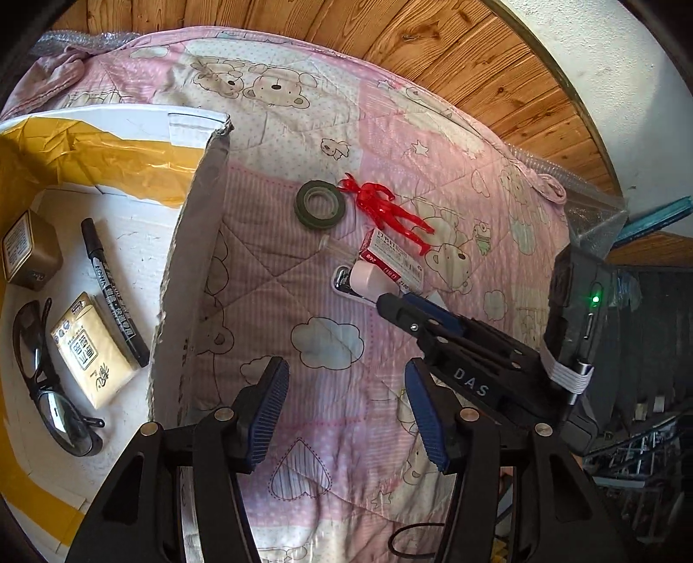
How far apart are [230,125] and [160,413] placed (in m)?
0.127

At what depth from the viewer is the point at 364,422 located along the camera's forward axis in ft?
0.757

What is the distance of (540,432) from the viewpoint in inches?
2.40

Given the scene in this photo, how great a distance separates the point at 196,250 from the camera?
0.109 metres

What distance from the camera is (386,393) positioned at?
0.799ft

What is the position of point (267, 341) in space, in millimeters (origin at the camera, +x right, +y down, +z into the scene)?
(-63, 38, 204)

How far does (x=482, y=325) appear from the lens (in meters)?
0.214

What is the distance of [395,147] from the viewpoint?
0.959ft

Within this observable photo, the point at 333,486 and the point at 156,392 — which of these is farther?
the point at 333,486

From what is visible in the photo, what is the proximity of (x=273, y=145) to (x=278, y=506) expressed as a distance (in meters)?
0.344

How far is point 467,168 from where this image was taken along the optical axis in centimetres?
35.4

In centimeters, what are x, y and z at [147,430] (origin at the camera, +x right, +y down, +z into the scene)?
(-6.6, 4.5, 6.1)

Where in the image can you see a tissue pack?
[93, 351]

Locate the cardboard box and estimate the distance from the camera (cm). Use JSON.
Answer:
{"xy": [190, 259], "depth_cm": 10.1}

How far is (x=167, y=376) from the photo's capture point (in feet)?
0.290

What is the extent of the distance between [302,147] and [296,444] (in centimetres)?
27.8

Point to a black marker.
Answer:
(113, 295)

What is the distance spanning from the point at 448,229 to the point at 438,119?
205 mm

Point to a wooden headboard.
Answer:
[433, 56]

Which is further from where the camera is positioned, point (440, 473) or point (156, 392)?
point (440, 473)

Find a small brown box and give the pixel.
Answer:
(28, 251)

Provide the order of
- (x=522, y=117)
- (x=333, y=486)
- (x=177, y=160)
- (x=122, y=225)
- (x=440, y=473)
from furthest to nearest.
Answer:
1. (x=522, y=117)
2. (x=440, y=473)
3. (x=333, y=486)
4. (x=122, y=225)
5. (x=177, y=160)
